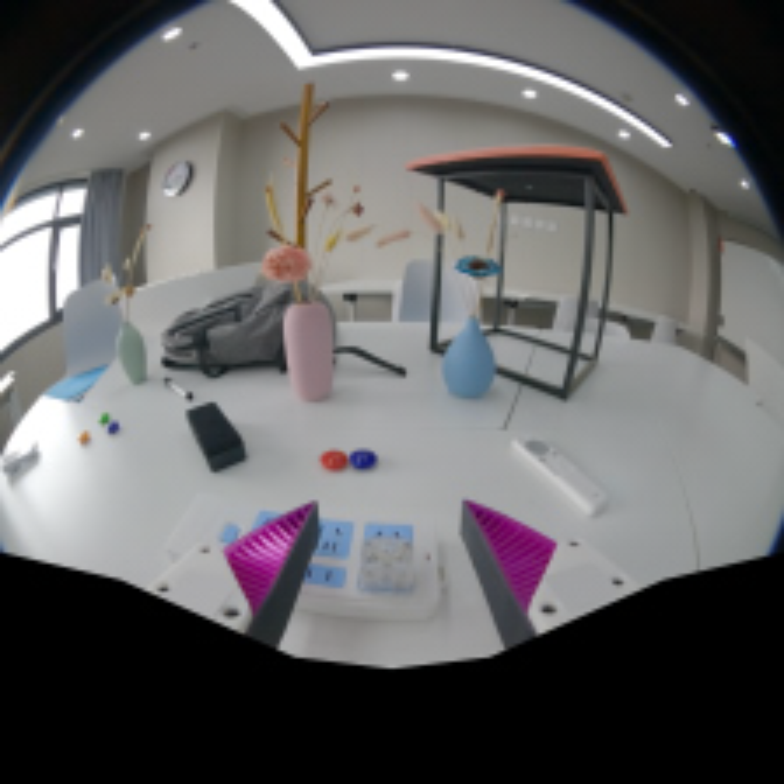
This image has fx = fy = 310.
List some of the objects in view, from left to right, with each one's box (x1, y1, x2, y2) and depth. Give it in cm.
gray backpack: [161, 280, 294, 378], 56.8 cm
black rectangular case: [186, 402, 245, 472], 31.4 cm
pink flower: [262, 245, 312, 284], 37.1 cm
pink vase: [284, 301, 332, 402], 43.8 cm
red ball: [322, 452, 350, 472], 33.3 cm
blue ball: [350, 452, 378, 469], 33.4 cm
black metal frame stand: [430, 175, 612, 399], 67.8 cm
blue vase: [441, 315, 497, 399], 47.6 cm
white remote control: [511, 438, 606, 514], 33.5 cm

